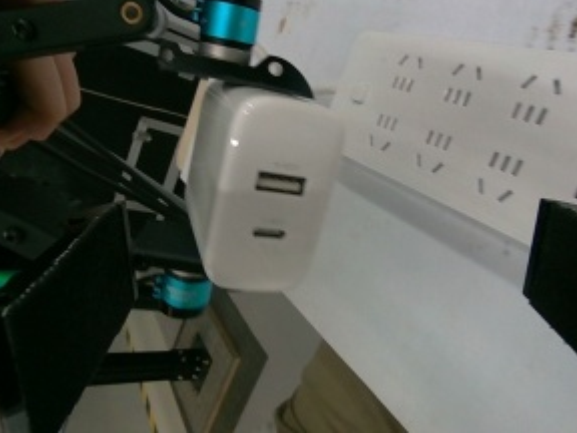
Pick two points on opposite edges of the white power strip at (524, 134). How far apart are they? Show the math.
Real size ≈ 9.0 cm
Opposite edges: (513, 238), (534, 50)
Apparent size = sqrt((534 - 513)^2 + (238 - 50)^2) = 189 px
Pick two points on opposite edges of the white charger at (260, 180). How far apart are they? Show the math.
Real size ≈ 4.0 cm
Opposite edges: (235, 290), (280, 95)
Apparent size = sqrt((280 - 235)^2 + (290 - 95)^2) = 200 px
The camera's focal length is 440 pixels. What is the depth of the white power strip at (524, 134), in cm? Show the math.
Depth = focal length * real size / apparent size = 440 * 9.0 / 189 = 21.0 cm
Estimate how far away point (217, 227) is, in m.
0.083
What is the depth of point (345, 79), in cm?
31.3
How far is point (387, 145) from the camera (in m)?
0.270
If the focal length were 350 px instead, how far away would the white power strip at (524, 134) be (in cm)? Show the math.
Depth = focal length * real size / apparent size = 350 * 9.0 / 189 = 16.7 cm
